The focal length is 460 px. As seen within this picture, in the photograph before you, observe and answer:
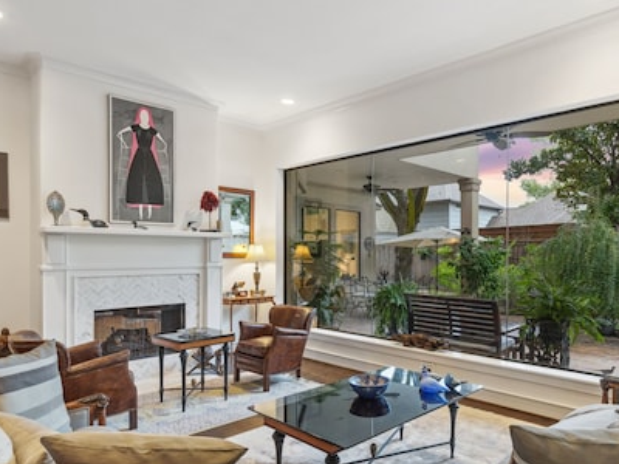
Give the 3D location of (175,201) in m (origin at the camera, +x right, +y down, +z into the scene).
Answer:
(-1.47, -0.32, 5.42)

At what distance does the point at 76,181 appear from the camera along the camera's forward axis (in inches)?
190

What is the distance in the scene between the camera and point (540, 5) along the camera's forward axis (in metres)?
3.29

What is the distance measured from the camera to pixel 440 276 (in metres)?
4.65

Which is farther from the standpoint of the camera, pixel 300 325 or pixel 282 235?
pixel 282 235

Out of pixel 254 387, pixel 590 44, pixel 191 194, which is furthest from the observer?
pixel 191 194

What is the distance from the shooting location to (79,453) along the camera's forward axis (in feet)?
3.99

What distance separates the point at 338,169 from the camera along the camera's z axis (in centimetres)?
592

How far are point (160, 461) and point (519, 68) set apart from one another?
4020mm

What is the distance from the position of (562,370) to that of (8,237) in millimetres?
5260

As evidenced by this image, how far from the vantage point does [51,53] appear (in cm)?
460

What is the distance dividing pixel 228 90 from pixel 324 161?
1.41m

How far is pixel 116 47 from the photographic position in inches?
174

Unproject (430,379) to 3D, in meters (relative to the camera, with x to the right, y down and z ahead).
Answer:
(0.84, 1.01, 3.01)

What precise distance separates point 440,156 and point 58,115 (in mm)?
3722

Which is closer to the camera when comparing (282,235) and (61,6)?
(61,6)

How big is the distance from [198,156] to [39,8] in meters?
2.11

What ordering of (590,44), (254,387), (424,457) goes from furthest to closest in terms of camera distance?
(254,387) → (590,44) → (424,457)

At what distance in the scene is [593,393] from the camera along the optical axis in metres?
3.26

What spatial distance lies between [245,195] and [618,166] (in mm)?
4467

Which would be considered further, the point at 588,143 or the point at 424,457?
the point at 588,143

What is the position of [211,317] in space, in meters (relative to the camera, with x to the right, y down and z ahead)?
(-1.13, 1.03, 5.55)

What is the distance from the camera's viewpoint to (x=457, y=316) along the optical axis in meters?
4.40
